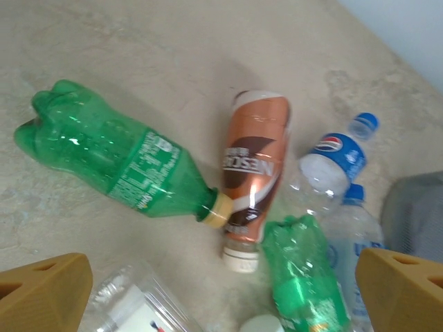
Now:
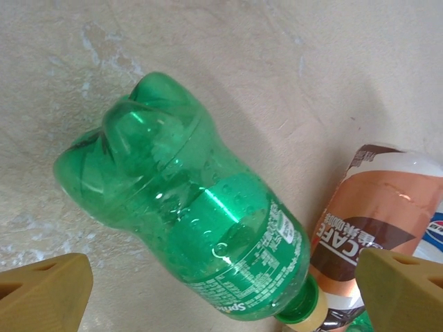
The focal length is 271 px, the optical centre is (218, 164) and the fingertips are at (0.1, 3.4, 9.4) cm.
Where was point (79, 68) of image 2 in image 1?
[24, 98]
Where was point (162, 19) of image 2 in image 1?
[69, 59]
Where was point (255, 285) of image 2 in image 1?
[148, 177]
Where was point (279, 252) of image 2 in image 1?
[159, 156]
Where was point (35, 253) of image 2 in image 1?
[22, 213]
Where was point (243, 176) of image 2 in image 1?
[125, 120]
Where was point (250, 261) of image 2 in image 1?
[137, 161]
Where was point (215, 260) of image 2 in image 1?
[116, 165]
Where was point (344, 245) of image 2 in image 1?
[233, 161]
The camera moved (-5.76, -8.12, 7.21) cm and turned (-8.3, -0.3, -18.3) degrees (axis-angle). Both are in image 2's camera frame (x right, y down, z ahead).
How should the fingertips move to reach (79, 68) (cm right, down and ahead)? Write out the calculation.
In image 1: (24, 98)
Lens distortion: small
Without the rotation = (24, 98) rotated by (8.3, 0.3, 18.3) degrees = (52, -7)
Shift in y = -7 - 68 = -75 px
Pixels from centre = -7 - 164 = -171 px
Depth = (focal length · move down - pixels from centre · move ahead) / shift = (271 · (-8.12) - (-171) · 7.21) / (-75) = (-2200.52 - (-1232.91)) / (-75) = -967.61 / (-75) = 12.9 cm
Right of the camera = (x - centre x) · depth / focal length = (79 - 218) · 12.9 / 271 = -6.6 cm
Down from the camera = (y - centre y) · depth / focal length = (68 - 164) · 12.9 / 271 = -4.6 cm
From the fingertips = (right, down, depth) - fingertips = (-6.6, -4.6, 12.9) - (0.1, 3.4, 9.4) = (-6.7, -8.0, 3.5) cm
Would the fingertips close on that exact spot? no
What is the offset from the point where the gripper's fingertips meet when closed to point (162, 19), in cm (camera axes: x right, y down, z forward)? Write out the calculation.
In image 1: (69, 59)
Lens distortion: small
Without the rotation = (69, 59) rotated by (8.3, 0.3, 18.3) degrees = (109, -34)
Shift in x = 109 - 162 = -53 px
Pixels from centre = 109 - 218 = -109 px
Depth = (focal length · move right - pixels from centre · move ahead) / shift = (271 · (-5.76) - (-109) · 7.21) / (-53) = (-1560.96 - (-785.89)) / (-53) = -775.07 / (-53) = 14.6 cm
Right of the camera = (x - centre x) · depth / focal length = (162 - 218) · 14.6 / 271 = -3.0 cm
Down from the camera = (y - centre y) · depth / focal length = (19 - 164) · 14.6 / 271 = -7.8 cm
From the fingertips = (right, down, depth) - fingertips = (-3.0, -7.8, 14.6) - (0.1, 3.4, 9.4) = (-3.1, -11.2, 5.2) cm
Would the fingertips close on that exact spot? no
